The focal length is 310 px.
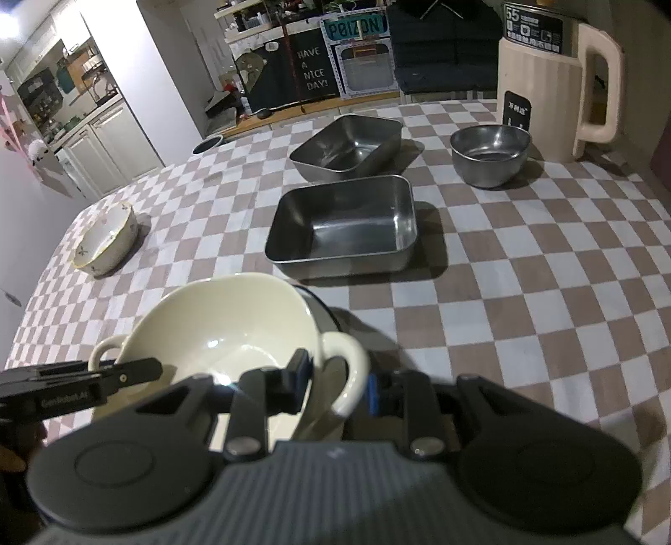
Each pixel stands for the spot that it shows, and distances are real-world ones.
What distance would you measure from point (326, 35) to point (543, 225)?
71.15 inches

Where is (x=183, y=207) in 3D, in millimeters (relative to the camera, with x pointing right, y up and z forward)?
(-243, 124, 446)

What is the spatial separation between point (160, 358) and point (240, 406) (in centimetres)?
17.0

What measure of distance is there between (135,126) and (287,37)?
4.225 ft

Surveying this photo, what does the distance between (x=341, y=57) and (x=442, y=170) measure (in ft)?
5.478

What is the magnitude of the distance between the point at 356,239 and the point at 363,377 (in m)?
0.211

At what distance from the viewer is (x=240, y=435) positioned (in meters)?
0.060

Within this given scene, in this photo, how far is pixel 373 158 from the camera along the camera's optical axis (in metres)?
0.331

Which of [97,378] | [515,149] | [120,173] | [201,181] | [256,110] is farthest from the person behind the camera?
[120,173]

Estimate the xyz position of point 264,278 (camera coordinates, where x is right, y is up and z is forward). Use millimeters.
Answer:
(-44, 4, 190)

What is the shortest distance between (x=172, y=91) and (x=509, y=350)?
2.269m

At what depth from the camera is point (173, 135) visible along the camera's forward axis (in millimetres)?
1860

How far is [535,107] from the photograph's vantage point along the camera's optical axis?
27.9 cm

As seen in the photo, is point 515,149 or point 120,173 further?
point 120,173

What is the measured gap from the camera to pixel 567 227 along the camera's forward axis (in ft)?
0.846

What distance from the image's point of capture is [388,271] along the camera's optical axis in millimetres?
265

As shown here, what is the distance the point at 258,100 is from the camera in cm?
179.5

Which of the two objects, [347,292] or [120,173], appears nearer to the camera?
[347,292]

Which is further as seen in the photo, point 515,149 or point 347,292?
point 515,149

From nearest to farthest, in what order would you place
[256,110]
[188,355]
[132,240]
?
[188,355]
[132,240]
[256,110]

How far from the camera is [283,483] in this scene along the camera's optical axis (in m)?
0.046

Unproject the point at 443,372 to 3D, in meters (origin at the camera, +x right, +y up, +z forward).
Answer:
(0.079, -0.065, 0.215)

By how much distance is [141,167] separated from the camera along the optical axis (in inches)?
81.38
